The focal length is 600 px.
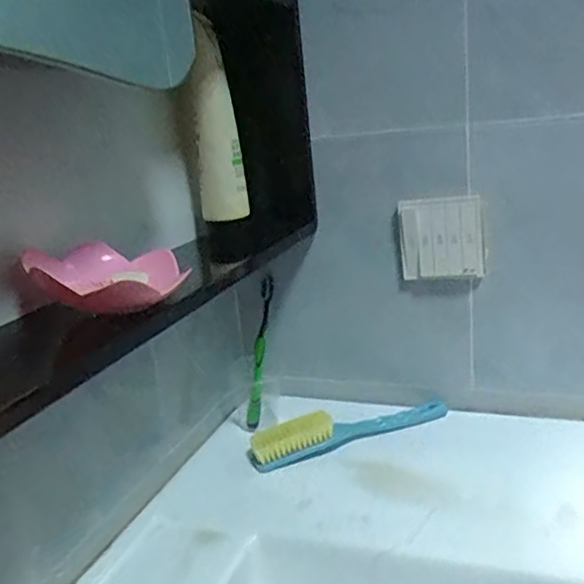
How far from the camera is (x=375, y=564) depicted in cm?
50.8

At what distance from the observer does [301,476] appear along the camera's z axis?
0.63 m

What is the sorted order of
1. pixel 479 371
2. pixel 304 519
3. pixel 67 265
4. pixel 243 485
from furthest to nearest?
pixel 479 371
pixel 243 485
pixel 304 519
pixel 67 265

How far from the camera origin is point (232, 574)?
512mm

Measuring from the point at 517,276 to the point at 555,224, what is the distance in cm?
6.7

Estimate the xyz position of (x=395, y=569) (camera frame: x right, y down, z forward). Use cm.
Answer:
(8.7, 23.2, 50.6)

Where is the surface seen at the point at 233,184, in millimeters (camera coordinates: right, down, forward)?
(-59, -107, 600)

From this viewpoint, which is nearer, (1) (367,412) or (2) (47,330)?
(2) (47,330)

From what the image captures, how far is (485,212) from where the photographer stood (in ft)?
2.08

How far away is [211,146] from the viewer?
587mm

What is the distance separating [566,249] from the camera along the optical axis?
2.107 ft

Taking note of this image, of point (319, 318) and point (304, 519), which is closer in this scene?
point (304, 519)

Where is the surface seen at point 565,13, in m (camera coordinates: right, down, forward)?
(0.262, -0.267, 0.578)

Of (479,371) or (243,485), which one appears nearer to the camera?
(243,485)

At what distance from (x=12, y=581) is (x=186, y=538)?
15.5 cm

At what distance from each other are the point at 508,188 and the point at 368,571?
15.57 inches

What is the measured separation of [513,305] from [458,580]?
0.30 meters

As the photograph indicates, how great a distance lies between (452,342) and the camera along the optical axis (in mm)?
696

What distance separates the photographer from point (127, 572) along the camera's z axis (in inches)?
20.20

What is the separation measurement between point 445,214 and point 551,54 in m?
0.18

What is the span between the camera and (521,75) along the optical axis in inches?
23.35

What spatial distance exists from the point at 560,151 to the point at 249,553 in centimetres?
49.2

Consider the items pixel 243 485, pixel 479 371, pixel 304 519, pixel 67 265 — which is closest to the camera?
pixel 67 265
